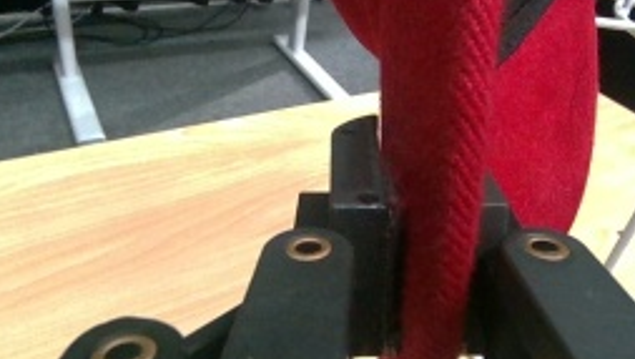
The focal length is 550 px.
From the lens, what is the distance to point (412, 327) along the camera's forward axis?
0.086 metres

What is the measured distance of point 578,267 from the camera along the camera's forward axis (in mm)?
71

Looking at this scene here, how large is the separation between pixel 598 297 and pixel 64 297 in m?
0.316

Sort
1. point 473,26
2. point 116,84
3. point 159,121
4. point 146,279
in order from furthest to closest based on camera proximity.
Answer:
point 116,84 → point 159,121 → point 146,279 → point 473,26

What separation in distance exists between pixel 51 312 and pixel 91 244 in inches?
2.10

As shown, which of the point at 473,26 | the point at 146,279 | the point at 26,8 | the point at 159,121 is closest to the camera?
the point at 473,26

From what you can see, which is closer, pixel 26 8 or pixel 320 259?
pixel 320 259

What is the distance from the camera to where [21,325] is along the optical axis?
304mm

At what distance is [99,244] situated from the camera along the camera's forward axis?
0.355 metres

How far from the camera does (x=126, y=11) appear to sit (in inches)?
81.61

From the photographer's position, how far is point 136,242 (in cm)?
36.0

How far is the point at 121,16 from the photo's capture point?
2.049 metres

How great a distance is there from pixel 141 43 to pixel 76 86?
392 mm

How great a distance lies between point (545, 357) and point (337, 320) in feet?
0.078

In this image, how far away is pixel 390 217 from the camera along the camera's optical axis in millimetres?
83

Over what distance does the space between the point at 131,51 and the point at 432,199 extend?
1.916 metres

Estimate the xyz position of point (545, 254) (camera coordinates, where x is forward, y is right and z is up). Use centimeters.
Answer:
(7.4, 3.2, -1.0)

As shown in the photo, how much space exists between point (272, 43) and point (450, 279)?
202.3 cm

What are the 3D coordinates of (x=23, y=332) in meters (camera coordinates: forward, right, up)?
(0.300, -0.155, -0.081)

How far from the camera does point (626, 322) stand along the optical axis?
0.060 meters

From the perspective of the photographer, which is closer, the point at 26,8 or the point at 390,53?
the point at 390,53

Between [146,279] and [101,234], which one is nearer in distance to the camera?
[146,279]

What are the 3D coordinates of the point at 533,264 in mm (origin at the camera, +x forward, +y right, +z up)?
(71, 29, -11)
